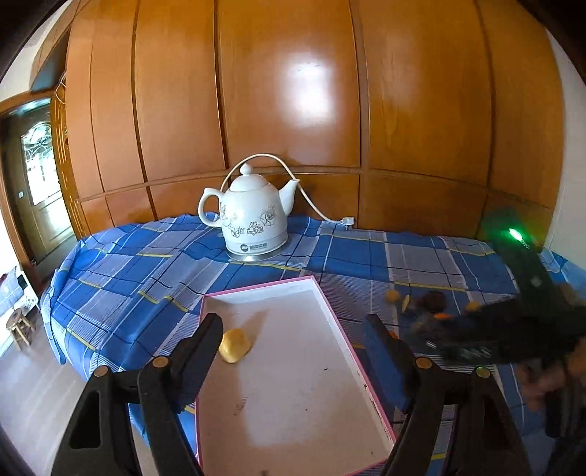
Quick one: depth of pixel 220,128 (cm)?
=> 54.7
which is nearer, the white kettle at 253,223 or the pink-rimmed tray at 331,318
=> pink-rimmed tray
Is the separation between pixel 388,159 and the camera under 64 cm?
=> Yes.
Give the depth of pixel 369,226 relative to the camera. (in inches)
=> 23.7
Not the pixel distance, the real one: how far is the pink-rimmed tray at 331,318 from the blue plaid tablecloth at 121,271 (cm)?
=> 55.0
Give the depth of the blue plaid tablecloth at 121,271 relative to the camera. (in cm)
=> 48.3
